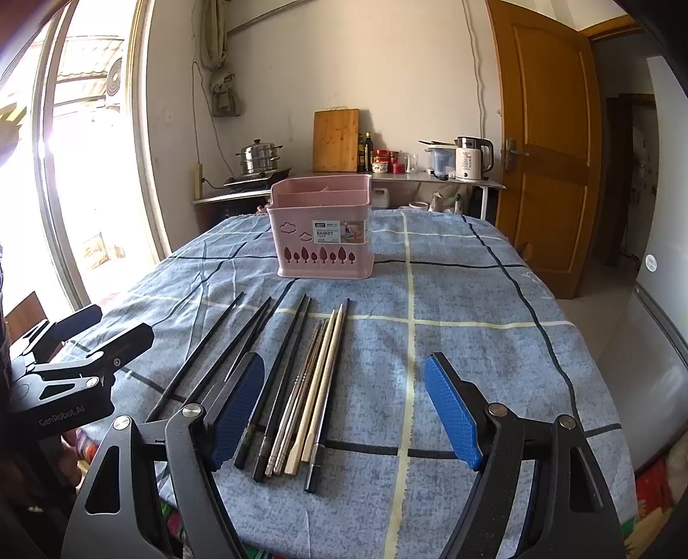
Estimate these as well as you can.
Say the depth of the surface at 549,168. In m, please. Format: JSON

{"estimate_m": 1.05}

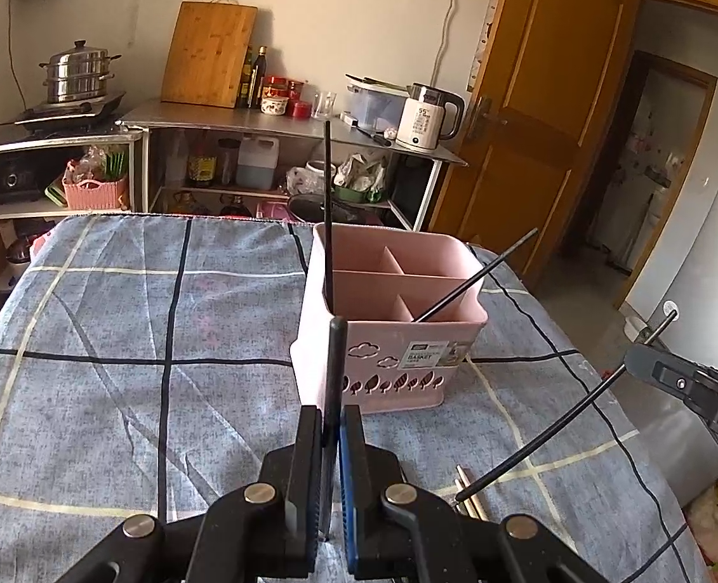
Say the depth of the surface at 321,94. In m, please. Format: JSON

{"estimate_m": 1.46}

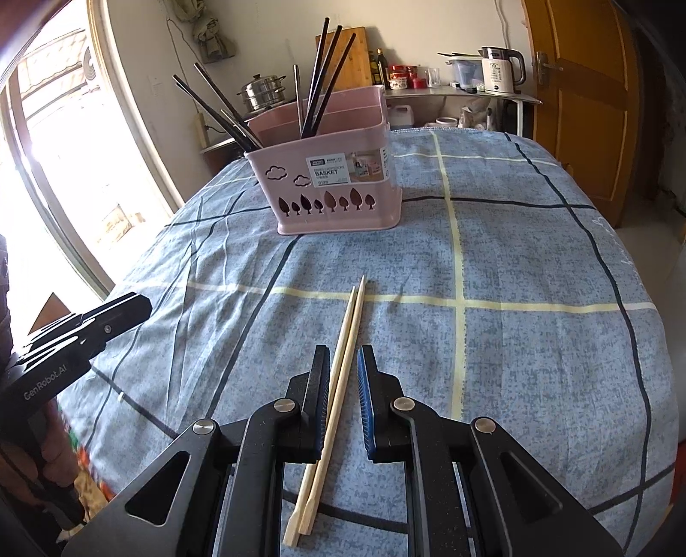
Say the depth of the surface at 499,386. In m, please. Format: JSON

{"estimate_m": 0.14}

